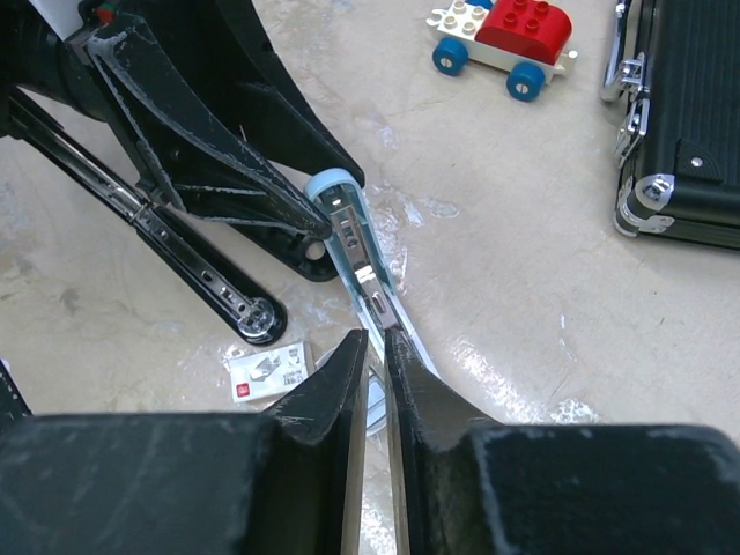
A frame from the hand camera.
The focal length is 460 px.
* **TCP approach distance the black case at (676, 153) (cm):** 14.2
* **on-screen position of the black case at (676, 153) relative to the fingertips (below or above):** above
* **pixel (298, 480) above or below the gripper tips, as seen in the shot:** below
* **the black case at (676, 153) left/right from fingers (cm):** right: 17.3
